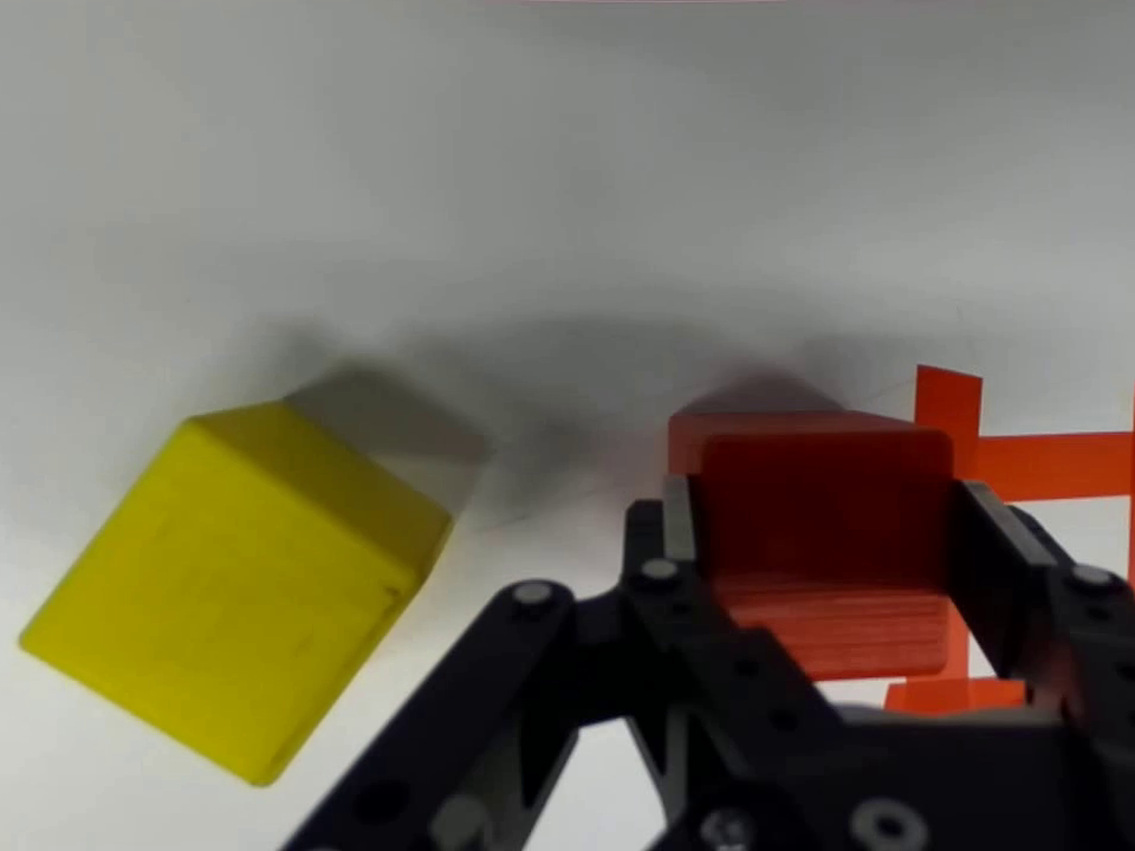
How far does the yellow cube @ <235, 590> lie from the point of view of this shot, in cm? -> About 14.0cm.
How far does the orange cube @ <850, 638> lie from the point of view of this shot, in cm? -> About 15.9cm.
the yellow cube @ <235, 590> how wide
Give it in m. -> About 0.048m.
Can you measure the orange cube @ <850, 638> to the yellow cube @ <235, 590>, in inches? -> It's about 4.5in.
